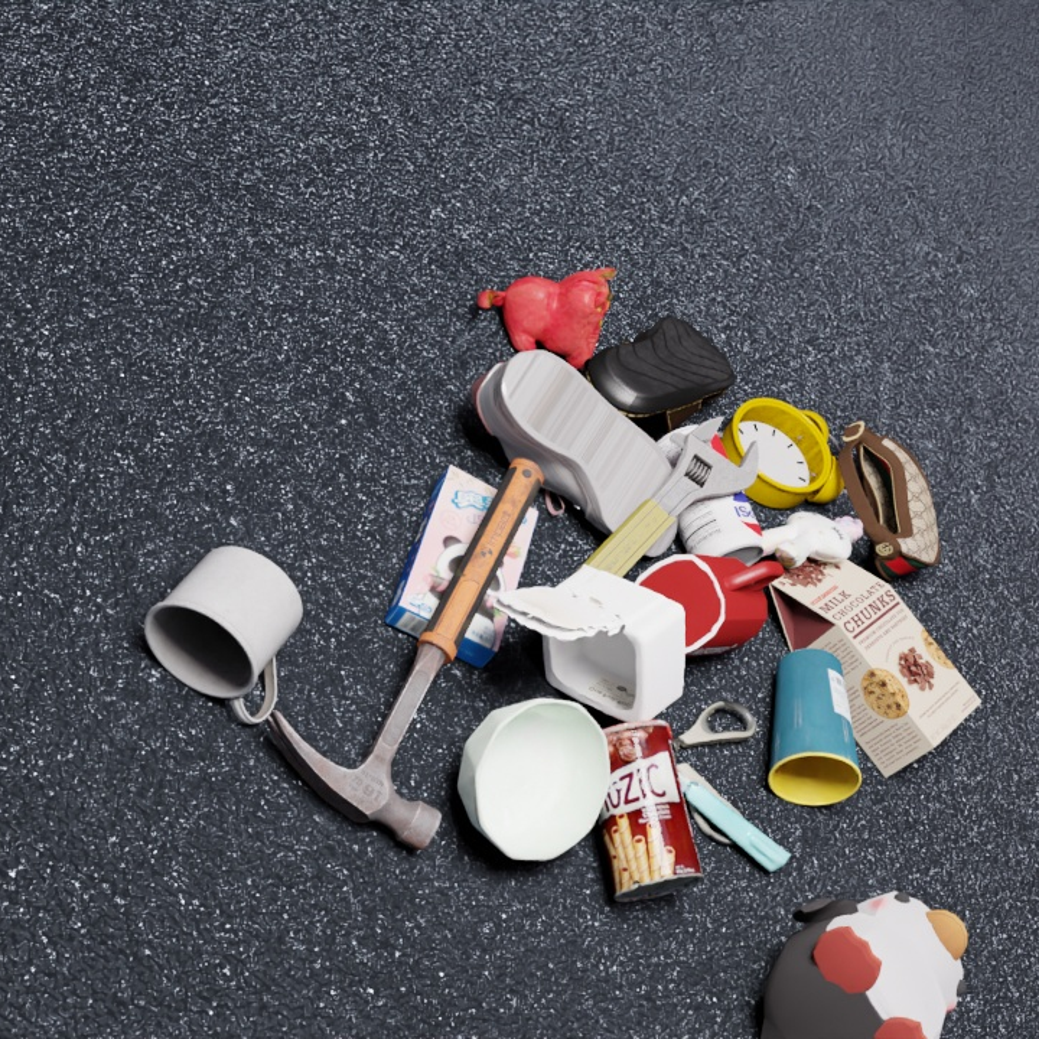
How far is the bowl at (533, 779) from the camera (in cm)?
96.5
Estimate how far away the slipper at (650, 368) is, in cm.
128.2
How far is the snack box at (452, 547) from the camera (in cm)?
107.0
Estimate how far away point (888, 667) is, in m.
1.202
